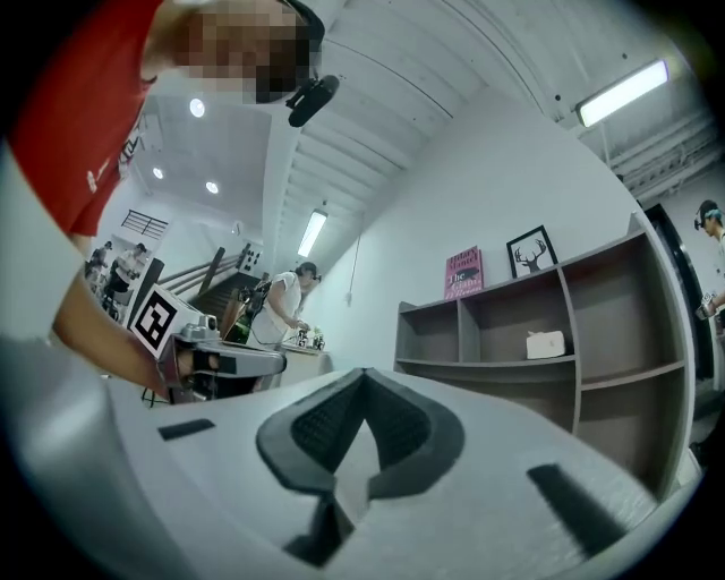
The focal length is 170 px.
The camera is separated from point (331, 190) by 2.095 metres.
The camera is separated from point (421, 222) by 1.075 metres.
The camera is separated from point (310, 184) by 2.023 metres.
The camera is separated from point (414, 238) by 1.105 metres.
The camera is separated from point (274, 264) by 4.179 metres.
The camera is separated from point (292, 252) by 3.567 metres.
